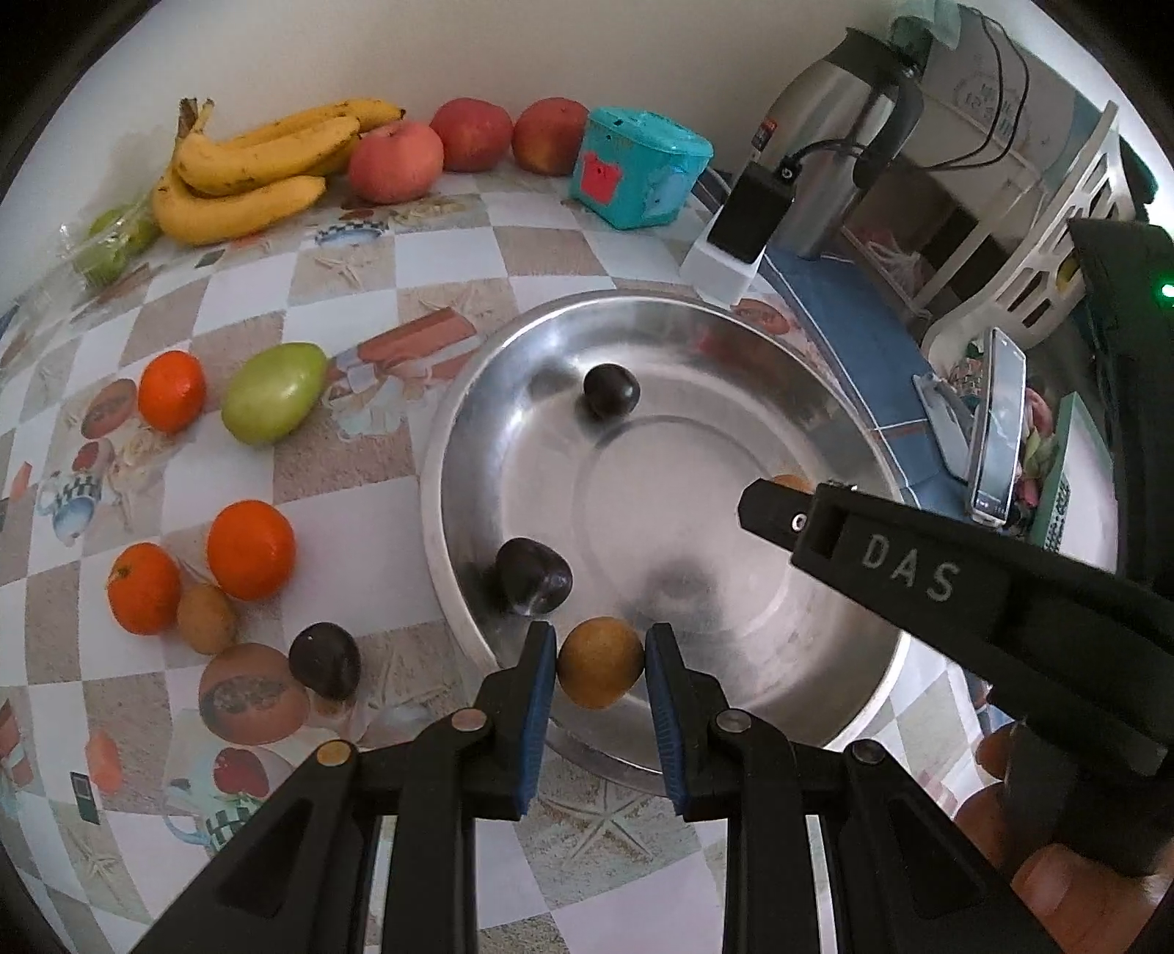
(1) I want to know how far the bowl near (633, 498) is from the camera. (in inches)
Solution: 8.0 inches
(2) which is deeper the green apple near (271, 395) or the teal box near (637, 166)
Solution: the teal box
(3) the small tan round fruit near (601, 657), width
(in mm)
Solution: 25 millimetres
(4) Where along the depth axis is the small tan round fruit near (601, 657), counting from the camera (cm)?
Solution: 11.3 centimetres
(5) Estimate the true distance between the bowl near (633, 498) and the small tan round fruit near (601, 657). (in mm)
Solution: 102 millimetres
